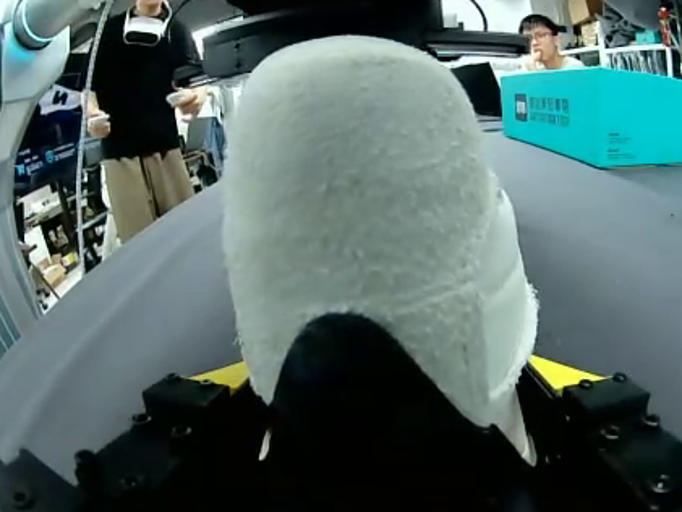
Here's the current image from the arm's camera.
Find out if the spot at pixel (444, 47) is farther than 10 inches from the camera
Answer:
no
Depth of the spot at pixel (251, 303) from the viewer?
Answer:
2.6 inches
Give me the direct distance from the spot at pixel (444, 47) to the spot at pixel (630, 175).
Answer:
14.8 inches
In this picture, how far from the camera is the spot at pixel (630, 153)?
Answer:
12.8 inches
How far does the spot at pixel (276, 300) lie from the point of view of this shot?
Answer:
2.5 inches
